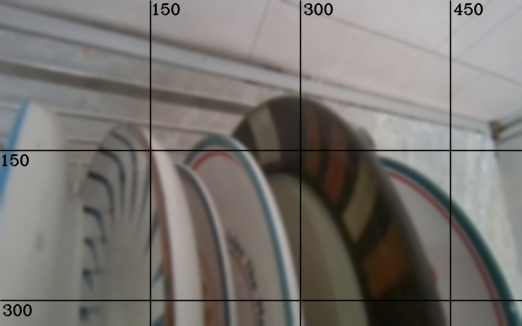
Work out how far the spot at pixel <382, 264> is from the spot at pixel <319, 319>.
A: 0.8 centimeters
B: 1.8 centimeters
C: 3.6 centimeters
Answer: C: 3.6 centimeters
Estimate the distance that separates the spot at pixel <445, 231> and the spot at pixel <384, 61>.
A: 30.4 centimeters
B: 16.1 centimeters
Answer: A: 30.4 centimeters
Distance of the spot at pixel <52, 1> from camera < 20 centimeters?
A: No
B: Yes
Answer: A: No
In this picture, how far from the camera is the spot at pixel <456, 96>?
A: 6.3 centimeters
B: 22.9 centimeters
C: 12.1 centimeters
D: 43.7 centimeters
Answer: D: 43.7 centimeters
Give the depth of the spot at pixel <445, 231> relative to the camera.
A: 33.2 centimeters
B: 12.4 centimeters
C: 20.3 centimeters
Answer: B: 12.4 centimeters
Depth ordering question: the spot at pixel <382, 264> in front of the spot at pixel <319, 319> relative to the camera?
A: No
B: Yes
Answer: B: Yes
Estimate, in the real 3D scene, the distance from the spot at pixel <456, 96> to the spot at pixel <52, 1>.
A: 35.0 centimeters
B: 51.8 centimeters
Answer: B: 51.8 centimeters
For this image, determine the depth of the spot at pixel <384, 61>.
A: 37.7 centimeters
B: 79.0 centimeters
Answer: A: 37.7 centimeters
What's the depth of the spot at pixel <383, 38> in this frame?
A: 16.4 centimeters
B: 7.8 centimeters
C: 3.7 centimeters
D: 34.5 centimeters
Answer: D: 34.5 centimeters
